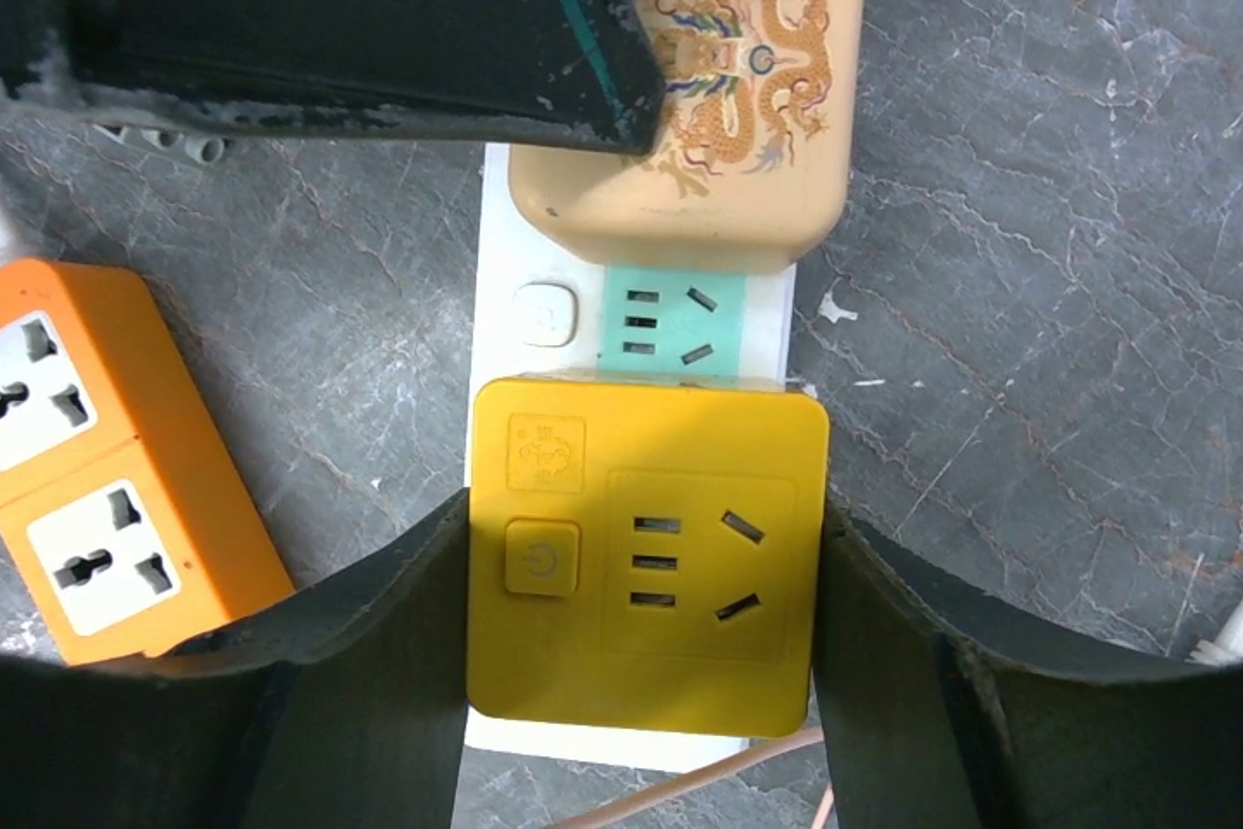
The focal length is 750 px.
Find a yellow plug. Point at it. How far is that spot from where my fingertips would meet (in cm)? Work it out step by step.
Where the fingertips would meet: pixel (644, 501), depth ~ 15.0 cm
Yellow plug: pixel (648, 505), depth ~ 12.2 cm
Ahead = object depth - fingertip depth = 12.2 - 15.0 = -2.8 cm
Right of the fingertips ~ 0.1 cm
Down from the fingertips ~ -0.2 cm
Distance = sqrt(ahead**2 + right**2 + down**2) = sqrt((-2.8)**2 + 0.1**2 + (-0.2)**2) = 2.8 cm
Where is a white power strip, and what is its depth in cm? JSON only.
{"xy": [541, 289], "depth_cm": 17.7}
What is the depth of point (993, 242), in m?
0.201
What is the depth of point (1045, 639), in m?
0.076
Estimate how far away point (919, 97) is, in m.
0.200
